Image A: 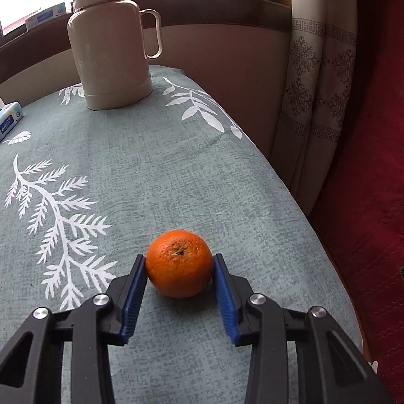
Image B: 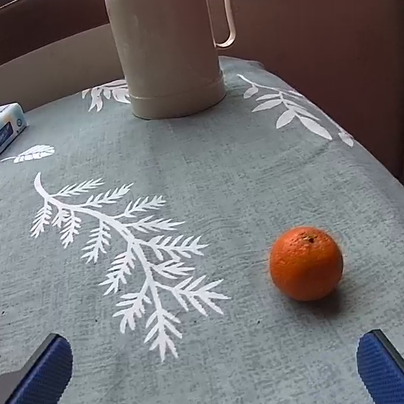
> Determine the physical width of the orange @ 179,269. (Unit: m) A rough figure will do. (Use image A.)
0.04
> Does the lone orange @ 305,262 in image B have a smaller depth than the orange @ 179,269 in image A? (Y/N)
N.
